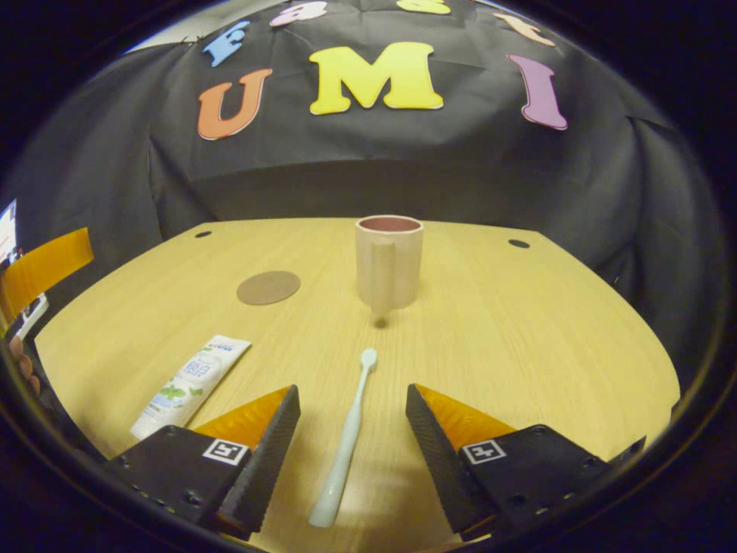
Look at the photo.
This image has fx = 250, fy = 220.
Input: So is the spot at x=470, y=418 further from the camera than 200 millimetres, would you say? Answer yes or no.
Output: No.
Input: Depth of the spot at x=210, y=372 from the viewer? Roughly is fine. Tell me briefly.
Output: That's 155 millimetres.
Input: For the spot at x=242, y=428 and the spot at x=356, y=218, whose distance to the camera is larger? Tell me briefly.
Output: The spot at x=356, y=218 is the more distant one.
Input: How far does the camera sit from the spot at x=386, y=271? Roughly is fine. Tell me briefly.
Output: 211 millimetres or so.
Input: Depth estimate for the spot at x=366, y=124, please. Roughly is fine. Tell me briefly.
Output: Its depth is about 527 millimetres.
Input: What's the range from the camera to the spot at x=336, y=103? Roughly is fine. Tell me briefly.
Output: Depth: 509 millimetres.
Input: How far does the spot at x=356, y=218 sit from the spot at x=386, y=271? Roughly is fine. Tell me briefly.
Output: That's roughly 479 millimetres.
